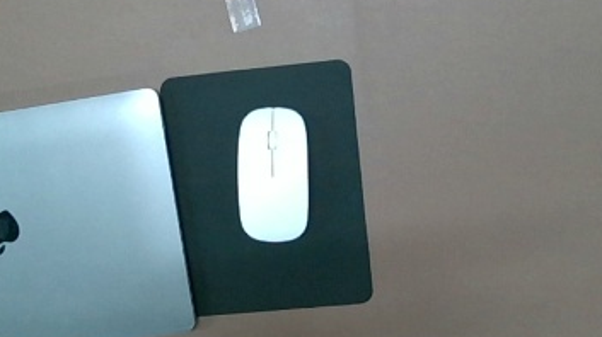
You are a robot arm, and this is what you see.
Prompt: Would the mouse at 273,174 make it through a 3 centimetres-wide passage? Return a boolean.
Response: false

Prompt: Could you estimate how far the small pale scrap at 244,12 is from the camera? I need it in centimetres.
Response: The camera is 55.6 centimetres from the small pale scrap at 244,12.

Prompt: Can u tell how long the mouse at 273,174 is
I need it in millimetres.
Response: I'd put the mouse at 273,174 at 114 millimetres.

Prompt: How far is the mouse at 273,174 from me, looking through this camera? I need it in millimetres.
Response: That's 555 millimetres.

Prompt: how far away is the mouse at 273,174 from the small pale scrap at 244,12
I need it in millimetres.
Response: Around 138 millimetres, point to point.

